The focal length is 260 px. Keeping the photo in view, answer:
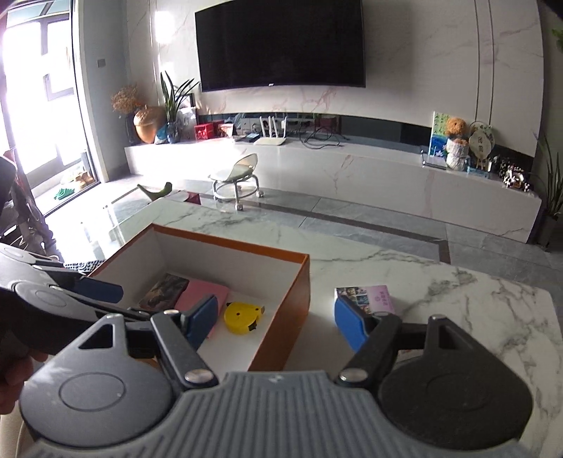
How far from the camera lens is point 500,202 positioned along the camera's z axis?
1.068m

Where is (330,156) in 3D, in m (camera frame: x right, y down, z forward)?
(0.305, -0.462, 1.451)

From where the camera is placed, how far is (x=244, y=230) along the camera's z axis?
0.612m

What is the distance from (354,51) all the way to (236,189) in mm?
1060

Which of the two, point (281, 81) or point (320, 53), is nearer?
point (320, 53)

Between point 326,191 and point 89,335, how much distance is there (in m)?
1.585

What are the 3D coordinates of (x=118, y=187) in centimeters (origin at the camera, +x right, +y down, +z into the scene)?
(-150.2, -47.0, 213.6)

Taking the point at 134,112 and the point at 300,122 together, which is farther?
the point at 134,112

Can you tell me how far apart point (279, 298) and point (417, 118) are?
4.783 ft

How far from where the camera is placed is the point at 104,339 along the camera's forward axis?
0.069 metres

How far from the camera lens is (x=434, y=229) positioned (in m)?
1.262

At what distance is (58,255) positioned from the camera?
4.394 feet

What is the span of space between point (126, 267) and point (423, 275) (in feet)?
1.758

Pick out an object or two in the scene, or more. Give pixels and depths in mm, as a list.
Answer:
- photo carton (369, 296): 387 mm

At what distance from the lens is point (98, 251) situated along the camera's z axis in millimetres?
574

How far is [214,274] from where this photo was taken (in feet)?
1.438

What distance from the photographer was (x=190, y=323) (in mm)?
99

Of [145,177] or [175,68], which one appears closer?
[175,68]
